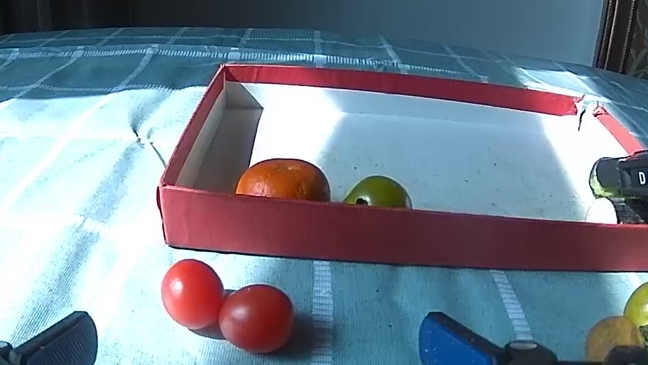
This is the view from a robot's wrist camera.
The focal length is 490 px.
> Which way, left or right, should you tell someone standing in front of the camera and facing it to turn so the red box at pixel (500,161) is straight ahead?
left
> The red box at pixel (500,161) would linger in the frame longest under a pan in which direction, left or right?
right
> Split the photo with one vertical cut so the green tomato at pixel (376,191) and the dark red tomato at pixel (255,321) land in different parts: is the green tomato at pixel (376,191) in the right or left part?
right
> If the green tomato at pixel (376,191) were slid straight toward the dark red tomato at pixel (255,321), would it move right or left across the image?
left
